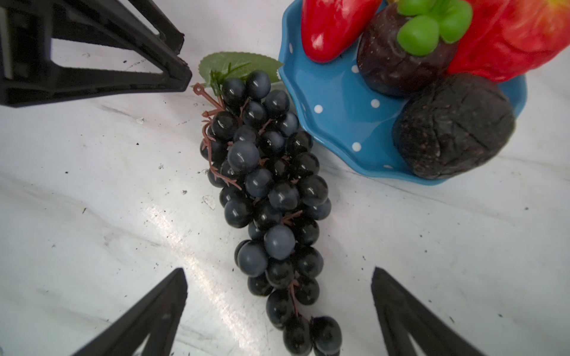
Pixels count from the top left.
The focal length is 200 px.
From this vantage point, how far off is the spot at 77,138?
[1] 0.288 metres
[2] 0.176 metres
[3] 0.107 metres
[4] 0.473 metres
2
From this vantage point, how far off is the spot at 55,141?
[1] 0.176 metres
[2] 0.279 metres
1
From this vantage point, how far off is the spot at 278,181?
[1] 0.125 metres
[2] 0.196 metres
1
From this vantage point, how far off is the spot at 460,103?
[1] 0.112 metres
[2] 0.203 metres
1
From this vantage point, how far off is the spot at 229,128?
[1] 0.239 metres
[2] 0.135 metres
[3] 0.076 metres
2
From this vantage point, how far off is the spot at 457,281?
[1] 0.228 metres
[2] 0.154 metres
2
